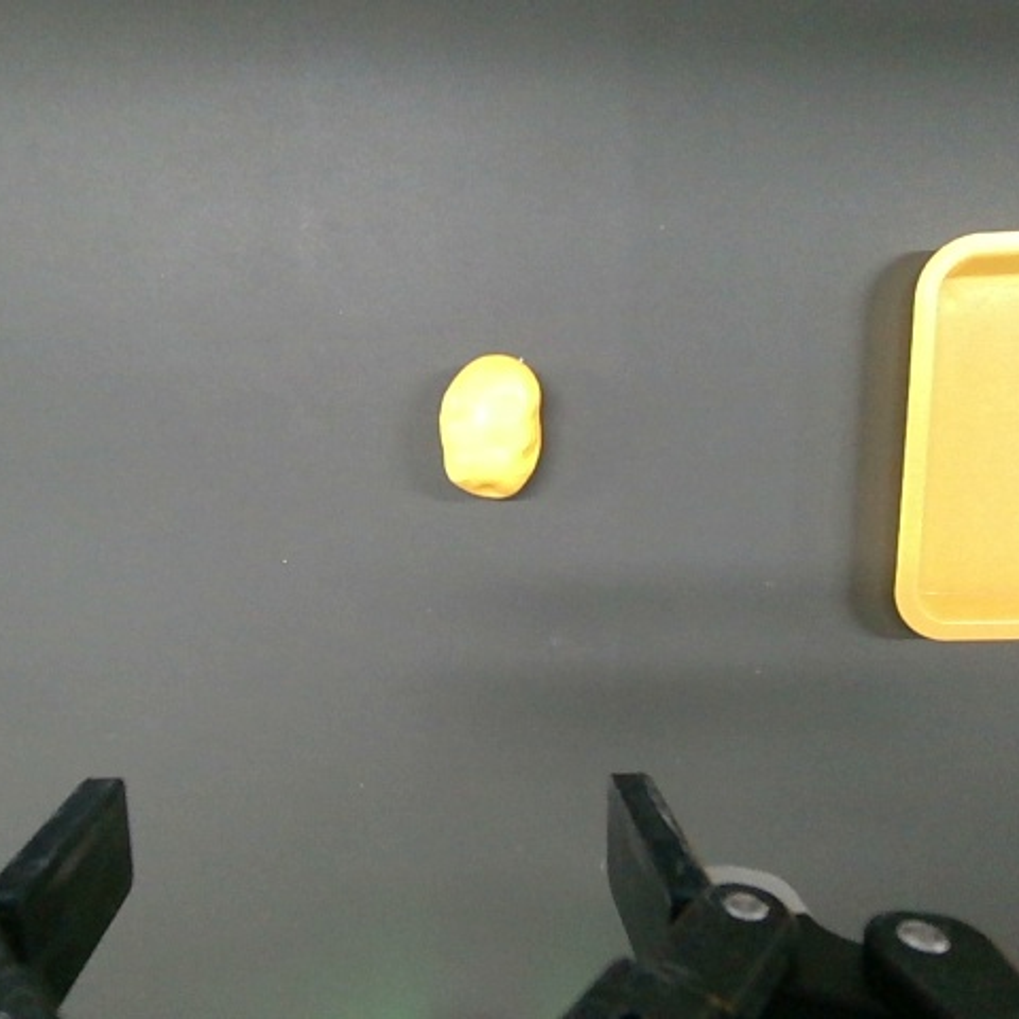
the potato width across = 6.8 centimeters
